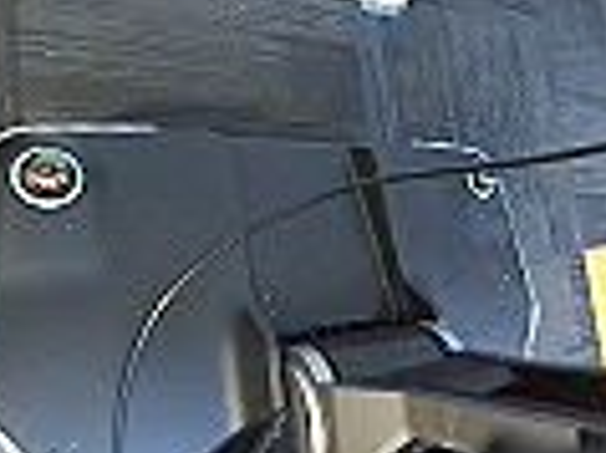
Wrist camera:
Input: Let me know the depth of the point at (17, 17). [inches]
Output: approximately 27.2 inches
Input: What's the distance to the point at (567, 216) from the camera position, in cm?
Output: approximately 118.2 centimeters
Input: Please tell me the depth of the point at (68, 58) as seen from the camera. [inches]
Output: approximately 28.0 inches
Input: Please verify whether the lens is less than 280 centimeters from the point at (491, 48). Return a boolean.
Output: true
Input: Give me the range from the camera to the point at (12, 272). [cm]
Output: approximately 39.5 centimeters
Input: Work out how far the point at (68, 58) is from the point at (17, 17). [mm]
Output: approximately 78 millimeters
